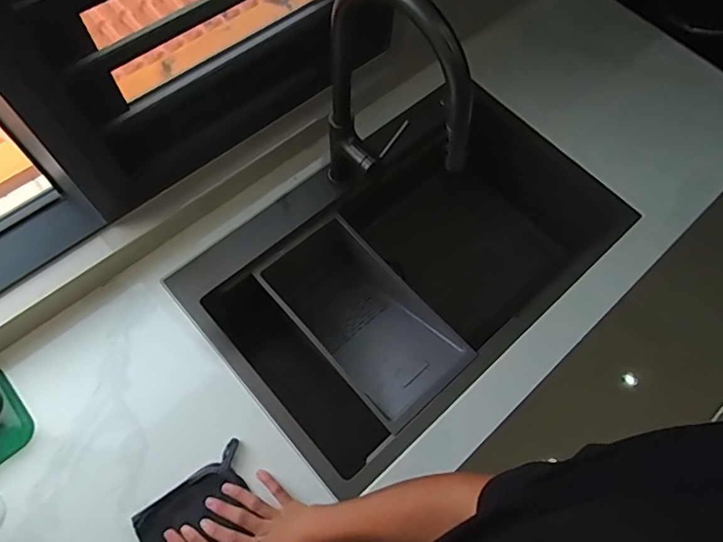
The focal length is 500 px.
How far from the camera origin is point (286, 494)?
719 millimetres

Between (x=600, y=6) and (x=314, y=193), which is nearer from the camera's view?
(x=314, y=193)

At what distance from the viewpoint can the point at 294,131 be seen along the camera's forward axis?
0.896m

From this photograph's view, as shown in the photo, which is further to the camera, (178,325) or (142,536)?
(178,325)

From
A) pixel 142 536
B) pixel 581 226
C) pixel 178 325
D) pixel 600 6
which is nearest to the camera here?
pixel 142 536

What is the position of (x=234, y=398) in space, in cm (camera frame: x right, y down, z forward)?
(-19.6, 19.8, 77.9)

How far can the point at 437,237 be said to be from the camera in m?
1.045

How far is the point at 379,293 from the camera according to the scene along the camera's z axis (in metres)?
1.006

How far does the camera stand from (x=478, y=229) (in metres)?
1.013

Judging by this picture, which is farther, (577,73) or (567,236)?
(577,73)

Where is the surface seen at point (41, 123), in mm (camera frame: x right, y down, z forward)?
(-380, -175, 598)

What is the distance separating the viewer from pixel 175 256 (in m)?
0.872

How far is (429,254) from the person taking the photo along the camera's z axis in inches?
42.30

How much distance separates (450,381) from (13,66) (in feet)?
2.386

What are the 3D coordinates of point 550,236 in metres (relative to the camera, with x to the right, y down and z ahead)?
(0.412, -0.076, 1.095)

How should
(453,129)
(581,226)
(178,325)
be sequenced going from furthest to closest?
1. (581,226)
2. (178,325)
3. (453,129)

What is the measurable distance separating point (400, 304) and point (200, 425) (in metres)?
0.407

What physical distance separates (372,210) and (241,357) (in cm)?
40.3

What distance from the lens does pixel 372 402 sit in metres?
0.821

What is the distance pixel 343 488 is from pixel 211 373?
0.882 ft

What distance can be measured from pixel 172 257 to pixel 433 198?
493mm

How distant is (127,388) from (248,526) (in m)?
0.280

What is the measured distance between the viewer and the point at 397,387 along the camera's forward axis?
0.855 meters
